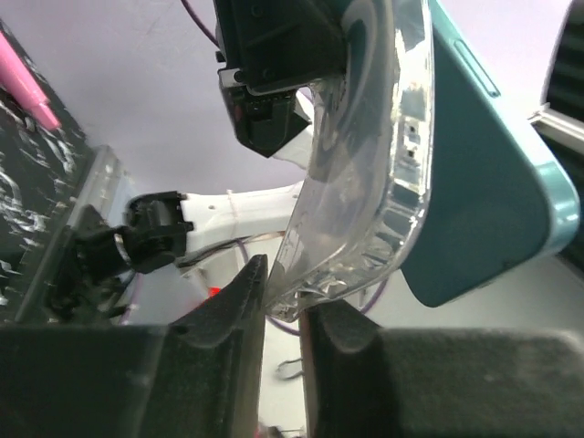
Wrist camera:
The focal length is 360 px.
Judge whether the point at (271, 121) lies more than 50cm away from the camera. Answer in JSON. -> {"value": false}
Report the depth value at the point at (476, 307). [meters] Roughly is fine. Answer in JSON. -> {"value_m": 2.65}
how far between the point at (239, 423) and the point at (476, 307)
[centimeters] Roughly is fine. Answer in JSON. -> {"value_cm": 301}
